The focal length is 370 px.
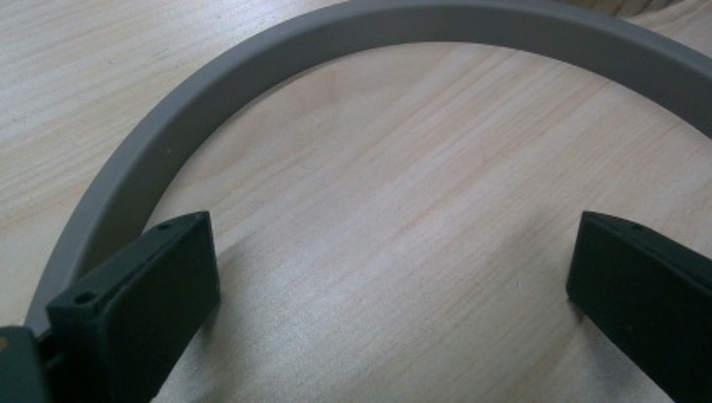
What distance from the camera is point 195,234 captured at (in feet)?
0.248

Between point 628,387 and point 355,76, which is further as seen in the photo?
point 355,76

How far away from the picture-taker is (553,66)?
135 millimetres

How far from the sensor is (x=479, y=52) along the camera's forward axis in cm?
13.8

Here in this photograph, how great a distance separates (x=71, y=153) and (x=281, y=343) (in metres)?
0.093

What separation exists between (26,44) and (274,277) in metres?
0.138

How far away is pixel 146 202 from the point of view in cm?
10.4

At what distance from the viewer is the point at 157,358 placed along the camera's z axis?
0.064m

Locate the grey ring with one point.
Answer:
(252,76)

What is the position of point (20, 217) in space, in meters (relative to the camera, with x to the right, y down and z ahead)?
(-0.099, 0.005, 0.106)

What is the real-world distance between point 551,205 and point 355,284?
0.208ft

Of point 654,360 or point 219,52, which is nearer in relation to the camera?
point 654,360

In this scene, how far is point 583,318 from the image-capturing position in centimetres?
9.4

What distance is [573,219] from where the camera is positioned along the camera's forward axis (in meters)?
0.107

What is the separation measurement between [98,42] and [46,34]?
0.022 metres

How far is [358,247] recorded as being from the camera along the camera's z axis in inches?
4.04

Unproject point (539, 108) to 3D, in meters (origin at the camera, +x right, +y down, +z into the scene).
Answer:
(0.064, -0.033, 0.126)
